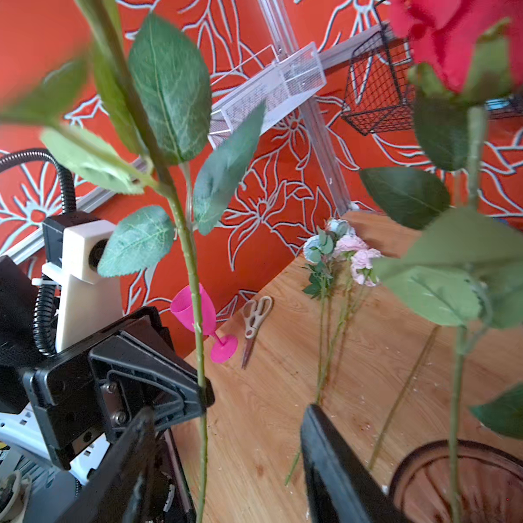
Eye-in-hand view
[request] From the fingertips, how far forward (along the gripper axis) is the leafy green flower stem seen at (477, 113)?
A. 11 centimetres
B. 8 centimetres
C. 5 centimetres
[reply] B.
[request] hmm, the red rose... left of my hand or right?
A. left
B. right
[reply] B.
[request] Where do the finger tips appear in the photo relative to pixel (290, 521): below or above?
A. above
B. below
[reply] A.
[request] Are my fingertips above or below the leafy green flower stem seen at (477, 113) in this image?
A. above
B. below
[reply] B.
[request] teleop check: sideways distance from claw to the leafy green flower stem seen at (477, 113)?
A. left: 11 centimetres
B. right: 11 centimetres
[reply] B.
